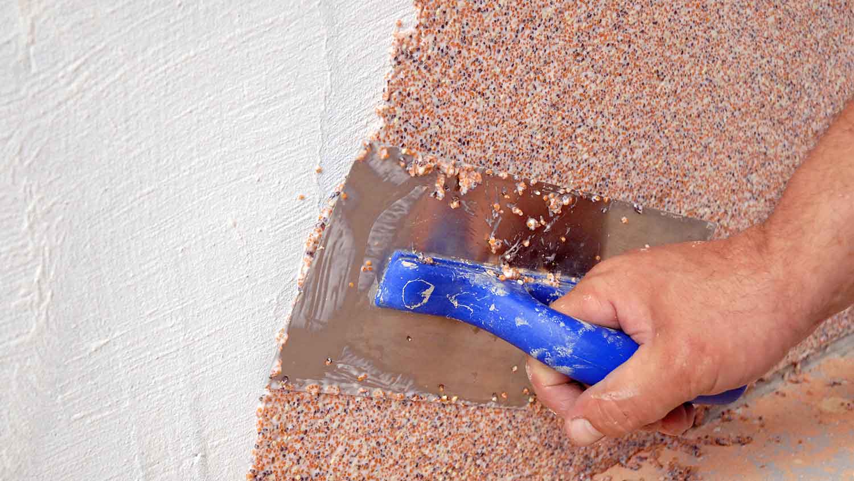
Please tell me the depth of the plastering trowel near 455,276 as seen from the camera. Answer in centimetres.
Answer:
50.8 cm.
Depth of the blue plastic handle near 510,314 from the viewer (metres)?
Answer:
0.498 m.
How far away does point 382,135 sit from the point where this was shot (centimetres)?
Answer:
49.4 cm.
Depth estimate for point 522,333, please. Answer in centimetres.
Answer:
49.4 cm.
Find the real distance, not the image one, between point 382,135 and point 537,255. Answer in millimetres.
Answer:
130 mm.
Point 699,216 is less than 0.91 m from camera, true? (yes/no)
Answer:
Yes.
